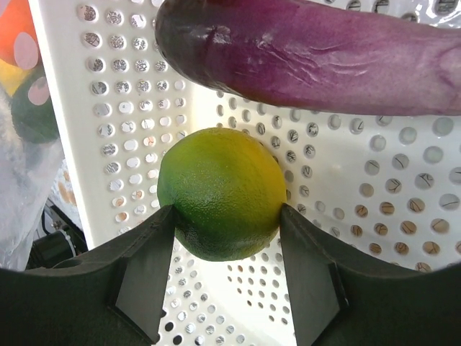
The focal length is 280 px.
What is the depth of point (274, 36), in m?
0.101
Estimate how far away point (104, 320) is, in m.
0.065
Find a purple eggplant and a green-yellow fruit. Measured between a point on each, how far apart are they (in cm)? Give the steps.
Purple eggplant: pixel (310, 54), depth ~ 9.6 cm
Green-yellow fruit: pixel (220, 192), depth ~ 12.7 cm
Gap in the image plane ~ 5.9 cm
Depth gap = 12.7 - 9.6 = 3.1 cm
Total distance = sqrt(gap in the image plane**2 + depth gap**2) = sqrt(5.9**2 + 3.1**2) = 6.7 cm
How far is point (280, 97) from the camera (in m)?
0.112
